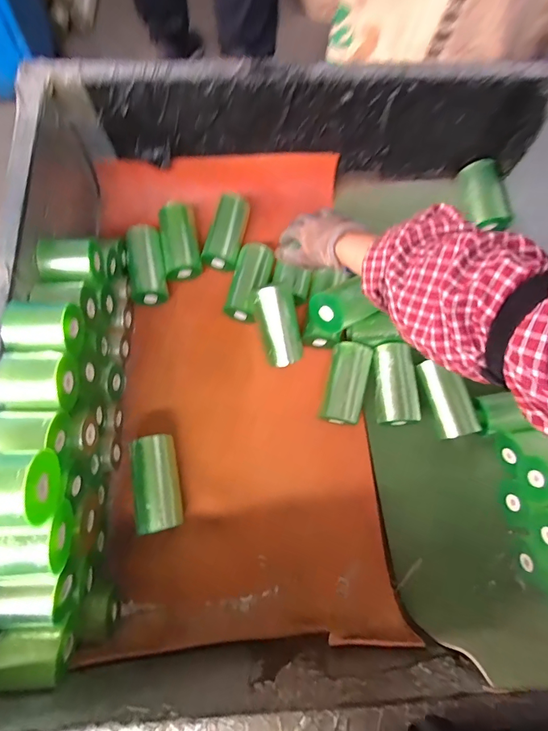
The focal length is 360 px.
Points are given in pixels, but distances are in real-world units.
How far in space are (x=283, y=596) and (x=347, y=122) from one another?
2.349 feet

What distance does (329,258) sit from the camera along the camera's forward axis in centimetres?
44.6

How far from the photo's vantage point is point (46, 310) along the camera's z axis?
1.302 ft

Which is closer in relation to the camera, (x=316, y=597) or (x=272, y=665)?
(x=272, y=665)

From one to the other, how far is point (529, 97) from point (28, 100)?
0.73 meters

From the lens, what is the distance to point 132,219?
671 millimetres

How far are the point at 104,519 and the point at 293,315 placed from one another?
0.40 m

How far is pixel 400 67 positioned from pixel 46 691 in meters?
0.87

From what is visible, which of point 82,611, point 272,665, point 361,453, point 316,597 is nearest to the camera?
point 272,665

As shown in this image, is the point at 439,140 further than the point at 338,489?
Yes

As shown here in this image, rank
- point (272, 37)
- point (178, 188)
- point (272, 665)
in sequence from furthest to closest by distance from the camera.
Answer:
point (272, 37) > point (178, 188) > point (272, 665)

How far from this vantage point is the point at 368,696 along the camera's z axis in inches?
13.07

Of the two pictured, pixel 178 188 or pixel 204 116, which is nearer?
pixel 204 116

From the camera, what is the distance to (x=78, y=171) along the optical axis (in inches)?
23.41

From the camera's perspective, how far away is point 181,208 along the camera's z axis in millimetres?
608

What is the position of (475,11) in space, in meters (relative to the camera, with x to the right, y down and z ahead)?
(0.281, -0.497, 0.523)

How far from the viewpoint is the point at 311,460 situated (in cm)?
56.3

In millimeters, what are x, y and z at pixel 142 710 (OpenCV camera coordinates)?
(-117, 304, 316)

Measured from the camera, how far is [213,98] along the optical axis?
1.782 ft

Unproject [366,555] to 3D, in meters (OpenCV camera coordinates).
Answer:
(0.131, 0.273, 0.531)

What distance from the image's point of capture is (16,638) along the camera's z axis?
34.8 cm

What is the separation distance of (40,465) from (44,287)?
9.71 inches

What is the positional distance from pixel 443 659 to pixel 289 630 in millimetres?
188
